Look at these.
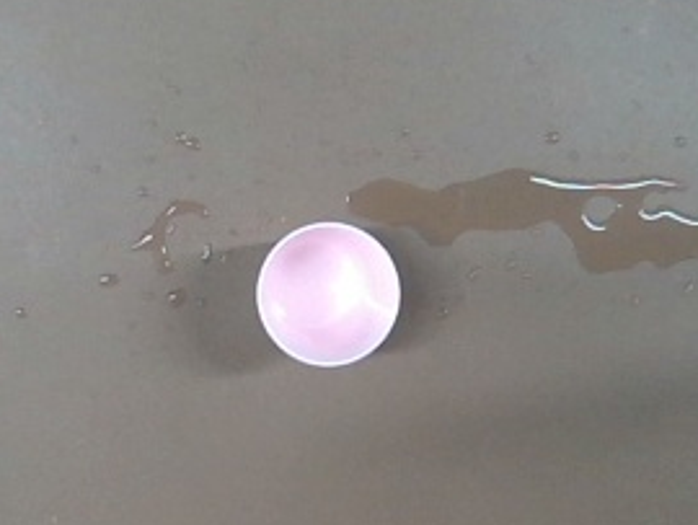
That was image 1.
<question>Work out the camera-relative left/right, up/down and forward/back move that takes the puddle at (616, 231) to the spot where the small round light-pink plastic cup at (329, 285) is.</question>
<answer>18.2 cm to the left; 3.9 cm down; 5.3 cm back</answer>
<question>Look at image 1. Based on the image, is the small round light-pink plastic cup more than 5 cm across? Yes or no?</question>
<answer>yes</answer>
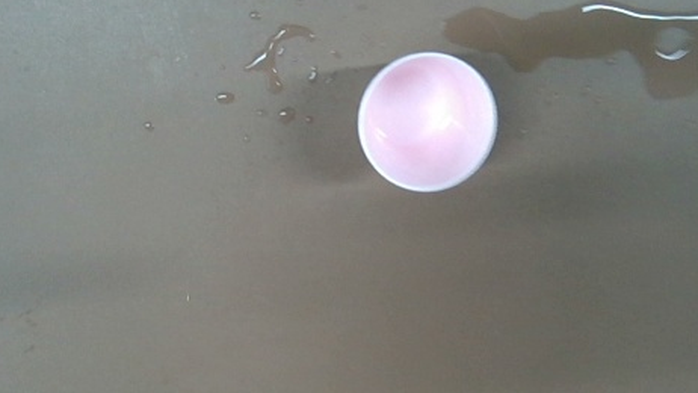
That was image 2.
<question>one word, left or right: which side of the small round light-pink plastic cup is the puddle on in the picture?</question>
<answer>right</answer>
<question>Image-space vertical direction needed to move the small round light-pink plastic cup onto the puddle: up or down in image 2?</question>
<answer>up</answer>
